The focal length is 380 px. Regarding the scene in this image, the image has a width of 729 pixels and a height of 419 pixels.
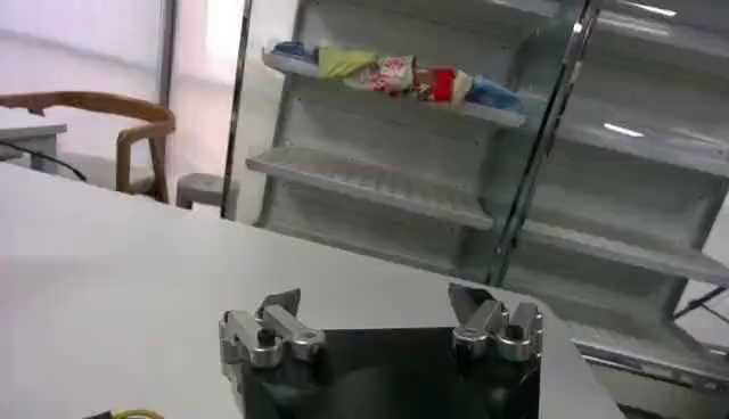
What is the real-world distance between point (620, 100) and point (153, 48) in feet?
6.800

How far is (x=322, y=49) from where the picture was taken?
1.220 metres

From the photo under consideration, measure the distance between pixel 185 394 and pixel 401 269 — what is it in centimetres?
39.1

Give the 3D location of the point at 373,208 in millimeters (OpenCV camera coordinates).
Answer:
(18, -35, 1698)

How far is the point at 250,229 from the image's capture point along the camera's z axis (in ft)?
2.127

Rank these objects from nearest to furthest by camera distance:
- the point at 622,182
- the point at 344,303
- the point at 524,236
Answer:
1. the point at 344,303
2. the point at 524,236
3. the point at 622,182

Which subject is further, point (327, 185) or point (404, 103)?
point (404, 103)

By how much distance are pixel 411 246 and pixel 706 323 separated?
4.032ft

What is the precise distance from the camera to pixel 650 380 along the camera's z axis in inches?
50.21

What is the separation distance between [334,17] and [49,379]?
5.086 ft

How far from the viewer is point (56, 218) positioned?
53.7 cm

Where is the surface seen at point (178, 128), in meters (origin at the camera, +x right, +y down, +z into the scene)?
(-1.002, -0.465, 1.970)

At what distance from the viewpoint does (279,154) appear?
149.6cm

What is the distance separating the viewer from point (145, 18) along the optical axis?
183.7 centimetres

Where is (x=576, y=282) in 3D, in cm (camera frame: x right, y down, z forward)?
(86.5, 27.5, 155.9)

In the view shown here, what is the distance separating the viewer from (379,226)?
1718 millimetres

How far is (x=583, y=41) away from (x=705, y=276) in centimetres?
93.5

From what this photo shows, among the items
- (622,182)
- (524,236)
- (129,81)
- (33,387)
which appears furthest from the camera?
(129,81)

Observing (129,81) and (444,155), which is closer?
(444,155)

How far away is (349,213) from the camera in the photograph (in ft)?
5.637

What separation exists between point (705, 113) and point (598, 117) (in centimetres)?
41.1

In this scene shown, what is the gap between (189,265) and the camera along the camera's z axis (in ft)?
1.633

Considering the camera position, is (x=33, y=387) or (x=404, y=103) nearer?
(x=33, y=387)
